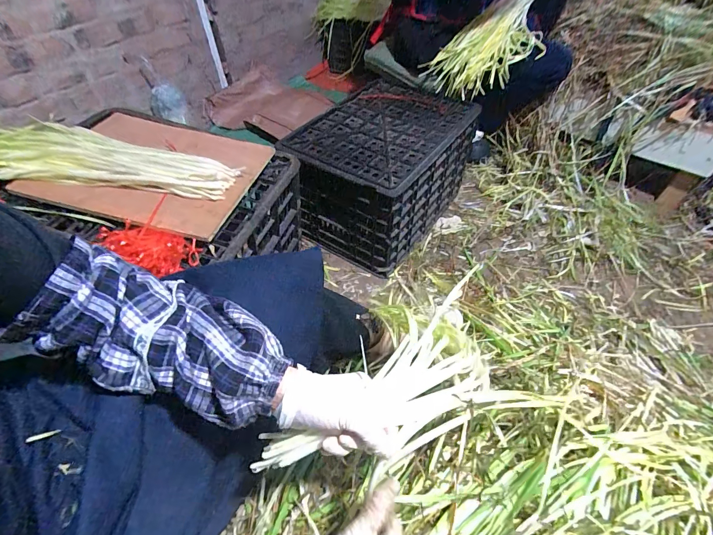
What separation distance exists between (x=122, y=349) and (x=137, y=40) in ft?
3.694

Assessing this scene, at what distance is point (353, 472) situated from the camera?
45.5 cm

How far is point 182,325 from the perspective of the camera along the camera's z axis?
32.3 centimetres

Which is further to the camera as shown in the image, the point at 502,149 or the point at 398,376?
the point at 502,149

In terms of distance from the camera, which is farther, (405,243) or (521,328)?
(405,243)

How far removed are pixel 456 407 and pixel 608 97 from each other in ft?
3.647

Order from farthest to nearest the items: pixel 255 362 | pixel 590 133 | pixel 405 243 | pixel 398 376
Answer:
pixel 590 133 → pixel 405 243 → pixel 398 376 → pixel 255 362

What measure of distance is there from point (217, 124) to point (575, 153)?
1.268 meters

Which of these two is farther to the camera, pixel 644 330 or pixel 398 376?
pixel 644 330

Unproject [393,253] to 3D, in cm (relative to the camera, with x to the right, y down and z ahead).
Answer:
(9.3, -3.6, 86.4)

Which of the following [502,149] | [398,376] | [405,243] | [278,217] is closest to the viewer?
[398,376]

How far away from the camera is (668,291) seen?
884mm

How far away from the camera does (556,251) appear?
0.954m

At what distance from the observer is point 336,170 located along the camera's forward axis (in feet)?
2.439

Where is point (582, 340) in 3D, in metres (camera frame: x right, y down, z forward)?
(0.482, 0.156, 0.740)

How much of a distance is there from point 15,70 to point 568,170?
4.938 ft

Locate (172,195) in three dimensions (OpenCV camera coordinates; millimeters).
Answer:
(-334, -131, 630)

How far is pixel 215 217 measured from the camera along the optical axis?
1.989 feet

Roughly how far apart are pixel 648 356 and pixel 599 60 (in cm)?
88.7

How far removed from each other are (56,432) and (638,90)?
1.430 meters

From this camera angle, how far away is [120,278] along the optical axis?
1.054 ft

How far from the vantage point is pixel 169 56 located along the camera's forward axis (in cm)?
111.6

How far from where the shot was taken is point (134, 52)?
3.403 ft
